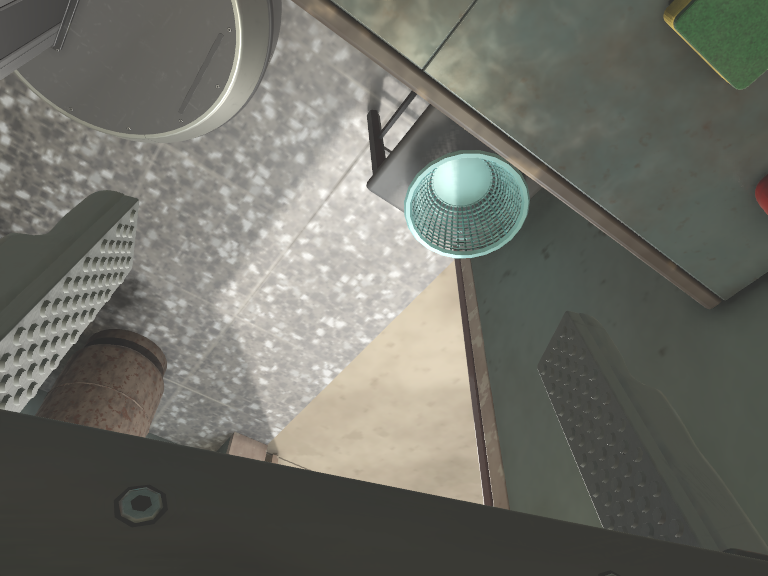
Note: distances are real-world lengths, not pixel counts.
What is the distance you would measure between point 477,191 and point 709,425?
2.030ft

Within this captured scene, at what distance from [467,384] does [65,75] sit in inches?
58.53

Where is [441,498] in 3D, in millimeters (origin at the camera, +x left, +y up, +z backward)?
(-7, -24, -67)

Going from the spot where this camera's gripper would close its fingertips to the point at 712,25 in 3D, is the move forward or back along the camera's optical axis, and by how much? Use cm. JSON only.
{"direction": "forward", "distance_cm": 32.1}

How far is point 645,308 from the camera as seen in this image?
31.95 inches

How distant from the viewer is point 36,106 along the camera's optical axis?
143.4 centimetres

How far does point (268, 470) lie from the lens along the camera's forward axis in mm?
63

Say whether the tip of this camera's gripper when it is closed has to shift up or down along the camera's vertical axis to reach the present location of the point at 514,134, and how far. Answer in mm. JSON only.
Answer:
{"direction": "up", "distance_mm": 150}

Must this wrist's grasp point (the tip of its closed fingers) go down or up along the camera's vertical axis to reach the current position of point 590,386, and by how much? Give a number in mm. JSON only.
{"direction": "down", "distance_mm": 22}

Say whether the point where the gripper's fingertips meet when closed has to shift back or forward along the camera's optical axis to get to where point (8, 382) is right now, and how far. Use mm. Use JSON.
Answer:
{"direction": "back", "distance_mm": 61}

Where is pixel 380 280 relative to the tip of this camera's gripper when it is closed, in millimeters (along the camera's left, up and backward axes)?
(3, 23, -1604)

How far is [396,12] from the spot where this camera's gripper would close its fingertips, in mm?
423

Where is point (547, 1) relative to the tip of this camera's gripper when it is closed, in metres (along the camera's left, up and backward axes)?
(-0.146, 0.242, -0.342)

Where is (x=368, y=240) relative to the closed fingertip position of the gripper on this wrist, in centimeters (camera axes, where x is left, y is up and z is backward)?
(3.7, 13.5, -151.3)

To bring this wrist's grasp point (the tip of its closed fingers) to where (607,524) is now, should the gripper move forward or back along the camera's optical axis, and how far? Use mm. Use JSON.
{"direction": "back", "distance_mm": 37}

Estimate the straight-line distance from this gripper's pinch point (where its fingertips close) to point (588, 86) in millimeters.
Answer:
472

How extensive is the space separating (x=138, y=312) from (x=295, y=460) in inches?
35.20

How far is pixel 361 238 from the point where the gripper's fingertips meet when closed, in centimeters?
151.6

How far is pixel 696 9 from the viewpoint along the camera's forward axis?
0.467 meters

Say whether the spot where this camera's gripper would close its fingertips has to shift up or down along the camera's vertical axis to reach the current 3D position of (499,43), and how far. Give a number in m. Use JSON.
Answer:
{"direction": "up", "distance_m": 0.216}
